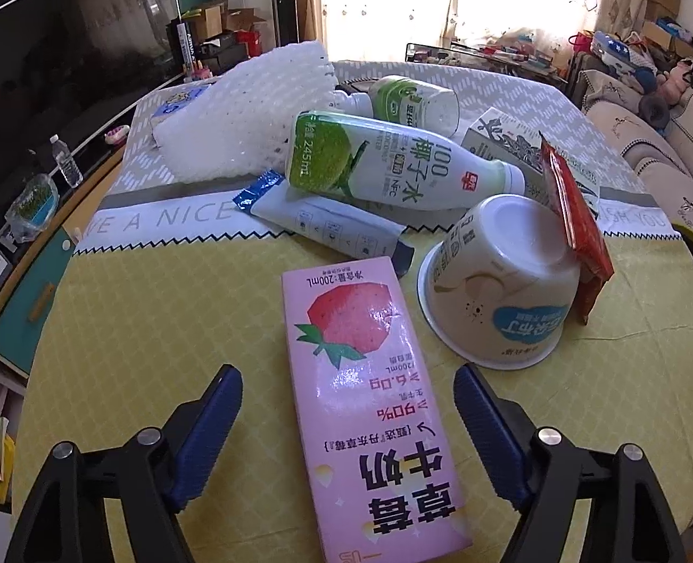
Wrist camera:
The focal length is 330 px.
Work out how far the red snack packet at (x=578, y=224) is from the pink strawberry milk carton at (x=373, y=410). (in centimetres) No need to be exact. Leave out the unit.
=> 12
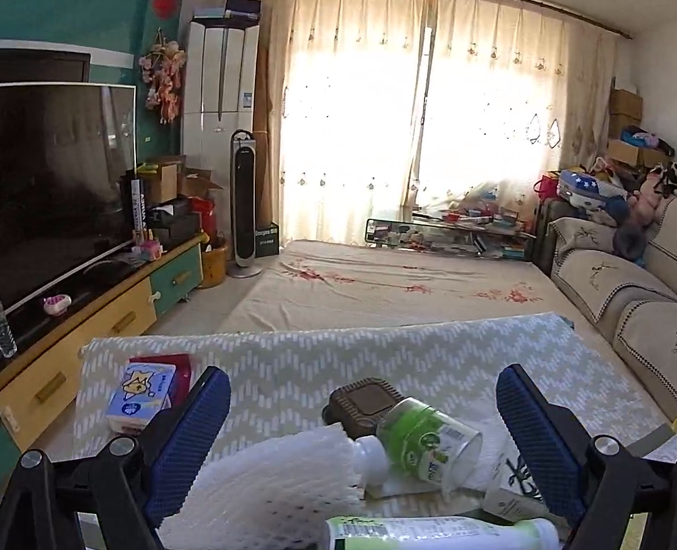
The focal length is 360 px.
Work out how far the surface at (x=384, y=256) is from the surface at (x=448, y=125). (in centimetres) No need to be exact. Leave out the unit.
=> 115
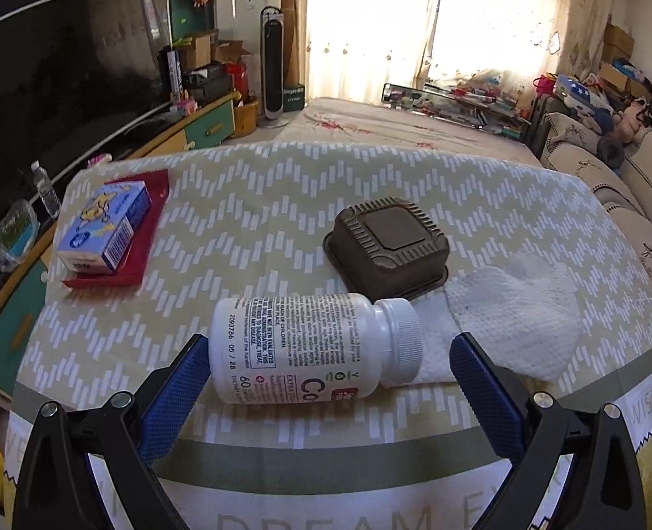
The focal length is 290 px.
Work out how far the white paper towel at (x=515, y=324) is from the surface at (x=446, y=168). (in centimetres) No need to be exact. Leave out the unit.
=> 16
